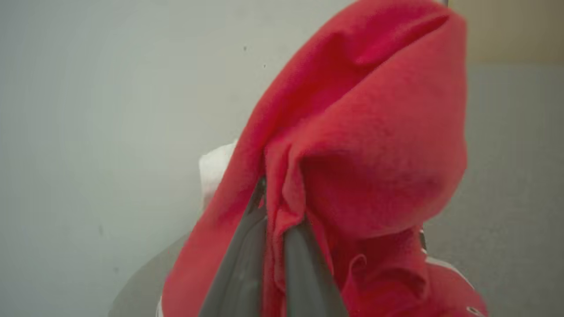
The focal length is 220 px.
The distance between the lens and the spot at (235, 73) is 39.7 centimetres.
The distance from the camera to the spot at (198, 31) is 33.9 centimetres.
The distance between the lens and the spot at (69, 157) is 31.1 centimetres.
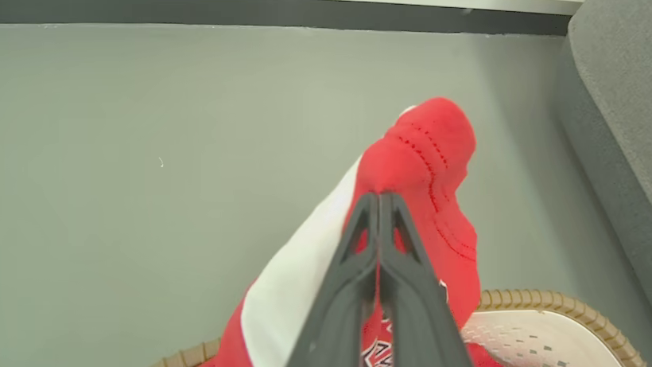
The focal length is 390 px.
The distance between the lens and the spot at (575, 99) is 36.8 centimetres.
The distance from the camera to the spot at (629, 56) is 29.9 centimetres.
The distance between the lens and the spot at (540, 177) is 41.3 centimetres.
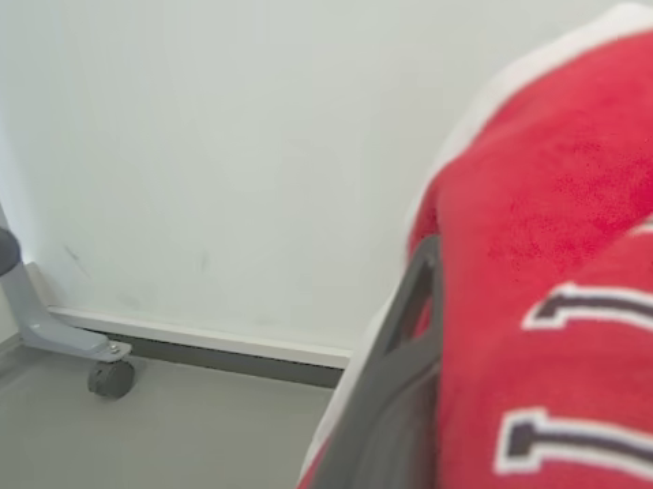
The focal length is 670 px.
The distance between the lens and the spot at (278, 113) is 83.8 centimetres.
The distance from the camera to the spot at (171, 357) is 114.5 centimetres.
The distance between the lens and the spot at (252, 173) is 90.0 centimetres.
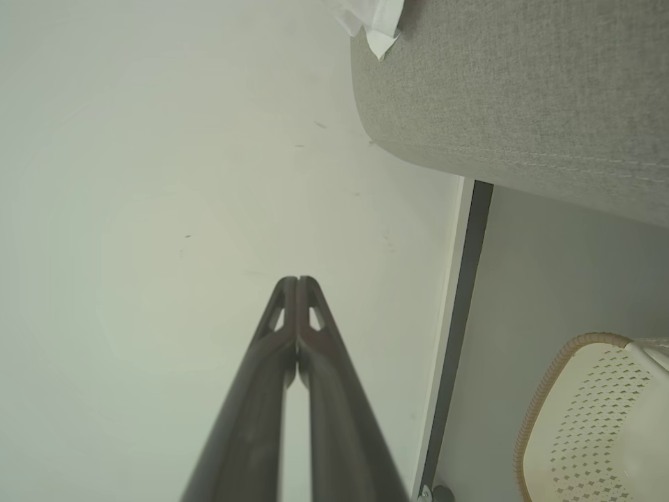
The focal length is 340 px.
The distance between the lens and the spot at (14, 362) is 61.3 centimetres.
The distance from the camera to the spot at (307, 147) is 59.6 centimetres.
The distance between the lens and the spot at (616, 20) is 12.3 centimetres.
